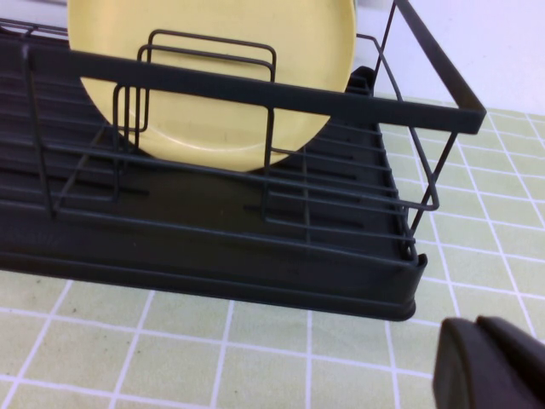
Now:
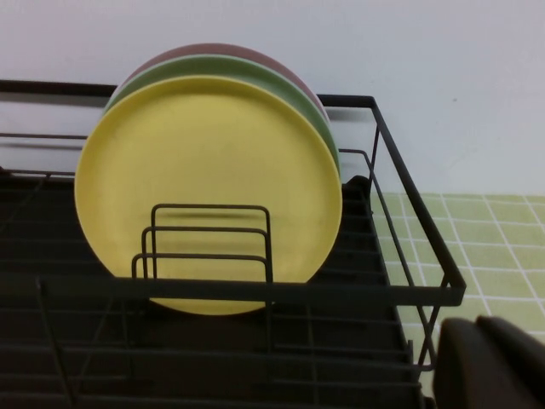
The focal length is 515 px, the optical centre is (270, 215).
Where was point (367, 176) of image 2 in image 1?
[373, 65]
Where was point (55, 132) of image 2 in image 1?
out of view
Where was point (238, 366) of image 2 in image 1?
[227, 212]
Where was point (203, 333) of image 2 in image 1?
[192, 181]
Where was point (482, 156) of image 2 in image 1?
[492, 60]
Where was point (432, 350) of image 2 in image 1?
[435, 197]
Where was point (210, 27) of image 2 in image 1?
out of view
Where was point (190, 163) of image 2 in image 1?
out of view
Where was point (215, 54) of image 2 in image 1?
out of view
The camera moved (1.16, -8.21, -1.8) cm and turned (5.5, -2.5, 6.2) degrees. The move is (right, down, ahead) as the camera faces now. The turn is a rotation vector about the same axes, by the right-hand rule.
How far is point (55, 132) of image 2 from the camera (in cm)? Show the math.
Same point in image 1: out of view, so can't triangulate
Depth by eye ≈ 61.9 cm
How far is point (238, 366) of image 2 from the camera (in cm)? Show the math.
Same point in image 1: (227, 212)
Lens distortion: small
With the camera's turn undone = (227, 212) rotated by (-5.5, 2.5, -6.2) degrees = (252, 265)
Parallax in y = 265 − 366 = -101 px
Pixels from centre = 265 − 215 = 50 px
Depth = (focal length × move down − pixels from centre × move ahead) / parallax = (515 × (-8.21) − 50 × (-1.8)) / (-101) = (-4228.15 − (-90)) / (-101) = -4138.15 / (-101) = 41.0 cm
